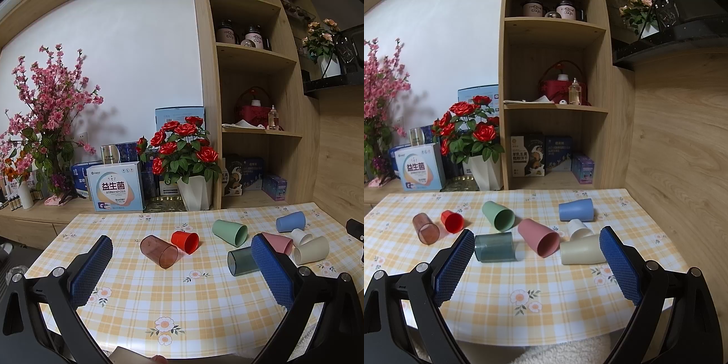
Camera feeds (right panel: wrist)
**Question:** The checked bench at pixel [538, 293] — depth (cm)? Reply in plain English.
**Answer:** Close to 31.2 cm.

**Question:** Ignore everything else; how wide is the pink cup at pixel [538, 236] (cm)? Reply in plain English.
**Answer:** About 6.4 cm, judging by the image.

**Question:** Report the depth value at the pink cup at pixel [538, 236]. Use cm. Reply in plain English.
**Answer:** 38.8 cm or so.

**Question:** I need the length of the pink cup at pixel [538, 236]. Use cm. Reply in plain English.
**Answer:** close to 12.2 cm

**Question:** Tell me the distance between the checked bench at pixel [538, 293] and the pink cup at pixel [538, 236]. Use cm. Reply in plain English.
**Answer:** roughly 13.3 cm

